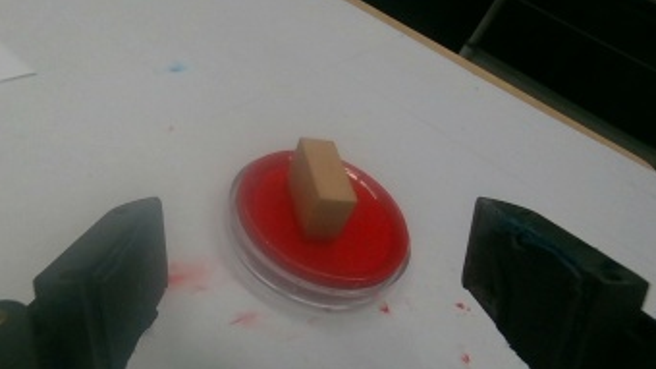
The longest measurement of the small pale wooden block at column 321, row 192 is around 41 millimetres.
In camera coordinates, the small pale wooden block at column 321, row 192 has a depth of 148 millimetres.
